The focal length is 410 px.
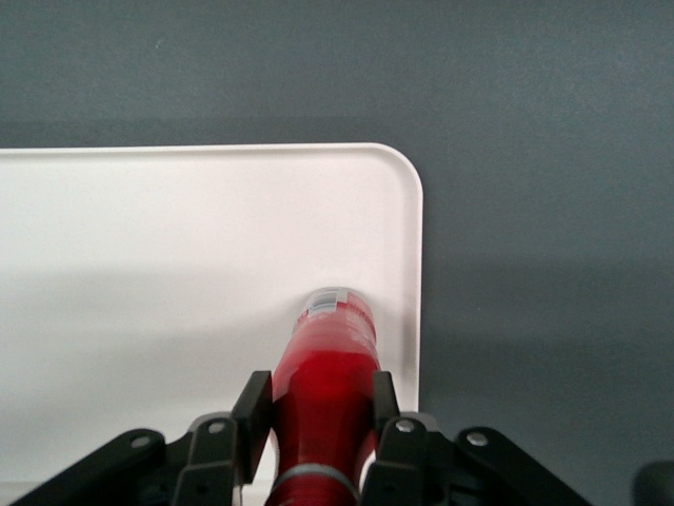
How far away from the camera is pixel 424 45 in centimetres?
25.8

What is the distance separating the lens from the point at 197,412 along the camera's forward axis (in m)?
0.30

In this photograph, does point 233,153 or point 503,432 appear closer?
point 233,153

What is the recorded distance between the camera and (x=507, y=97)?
26.4cm

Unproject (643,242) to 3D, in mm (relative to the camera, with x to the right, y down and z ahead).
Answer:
(211, -7, 280)

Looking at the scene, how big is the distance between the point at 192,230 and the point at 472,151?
0.20 meters

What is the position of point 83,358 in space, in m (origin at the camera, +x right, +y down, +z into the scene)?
(-0.188, 0.077, 0.293)

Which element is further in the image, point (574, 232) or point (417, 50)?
point (574, 232)

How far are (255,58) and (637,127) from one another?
0.838ft

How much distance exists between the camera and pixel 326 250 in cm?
27.9

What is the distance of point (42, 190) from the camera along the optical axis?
0.27m

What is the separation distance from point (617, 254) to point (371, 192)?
0.18 m

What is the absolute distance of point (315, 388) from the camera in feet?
0.47

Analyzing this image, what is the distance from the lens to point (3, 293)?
284 mm

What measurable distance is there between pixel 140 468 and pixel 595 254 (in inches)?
11.66

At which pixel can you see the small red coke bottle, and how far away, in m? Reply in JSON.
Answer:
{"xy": [323, 396], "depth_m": 0.141}

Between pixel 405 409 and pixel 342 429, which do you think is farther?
pixel 405 409

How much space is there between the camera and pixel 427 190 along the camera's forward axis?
27.4 centimetres

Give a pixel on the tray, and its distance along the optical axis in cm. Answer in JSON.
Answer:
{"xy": [159, 273], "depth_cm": 28.2}
